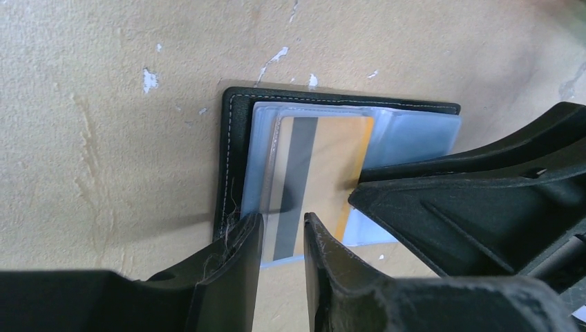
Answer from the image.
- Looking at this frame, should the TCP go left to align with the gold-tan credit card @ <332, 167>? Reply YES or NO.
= NO
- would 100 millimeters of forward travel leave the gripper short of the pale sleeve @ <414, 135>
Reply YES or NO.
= NO
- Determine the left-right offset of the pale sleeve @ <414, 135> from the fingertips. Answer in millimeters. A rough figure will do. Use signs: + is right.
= +78
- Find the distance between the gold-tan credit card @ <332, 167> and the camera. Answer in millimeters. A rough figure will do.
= 158
